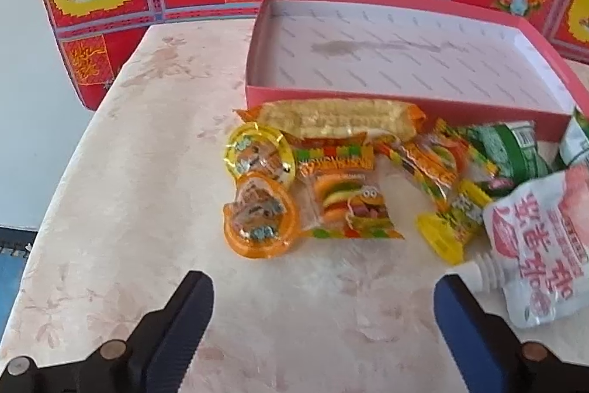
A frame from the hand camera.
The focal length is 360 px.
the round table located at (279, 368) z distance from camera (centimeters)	13.6
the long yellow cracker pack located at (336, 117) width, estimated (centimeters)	2.1
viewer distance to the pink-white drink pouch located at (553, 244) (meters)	0.147
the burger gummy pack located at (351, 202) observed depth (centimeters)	16.8
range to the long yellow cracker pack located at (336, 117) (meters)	0.185
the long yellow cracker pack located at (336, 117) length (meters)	0.085
